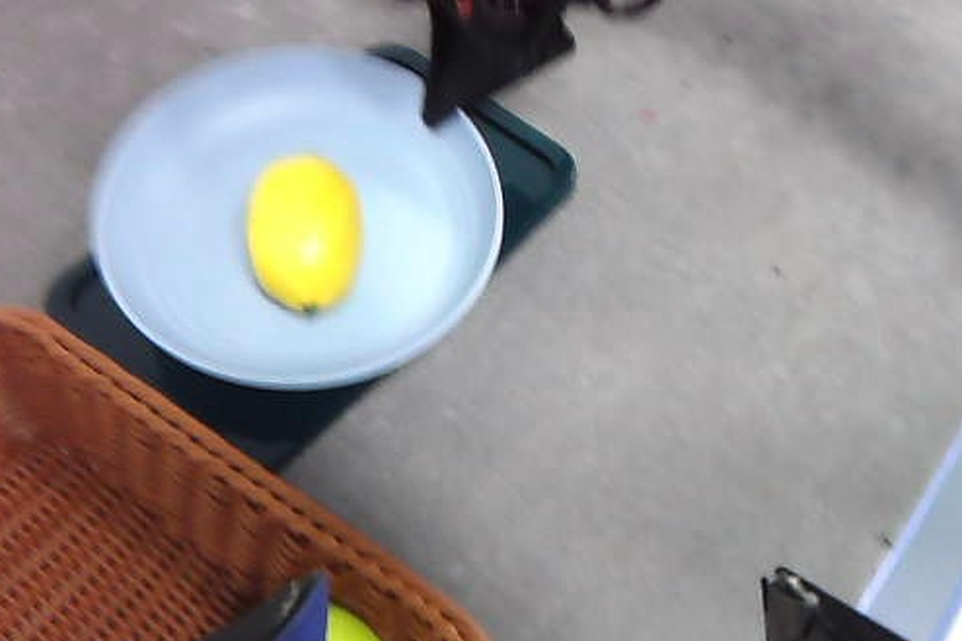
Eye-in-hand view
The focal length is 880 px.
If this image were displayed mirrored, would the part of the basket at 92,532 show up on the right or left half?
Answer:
right
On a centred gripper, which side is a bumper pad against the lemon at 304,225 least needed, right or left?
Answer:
right
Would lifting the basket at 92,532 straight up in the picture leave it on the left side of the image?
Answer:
yes
